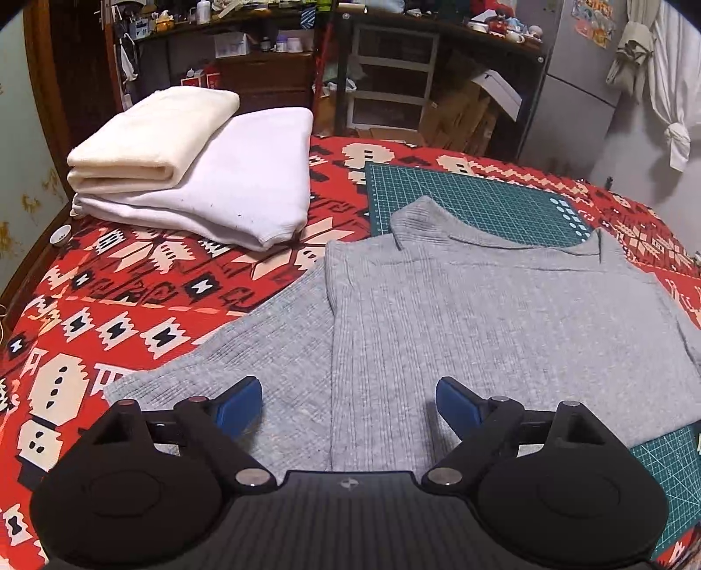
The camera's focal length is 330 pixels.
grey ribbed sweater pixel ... (482,307)
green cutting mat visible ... yes
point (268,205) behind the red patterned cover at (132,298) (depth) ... 39 millimeters
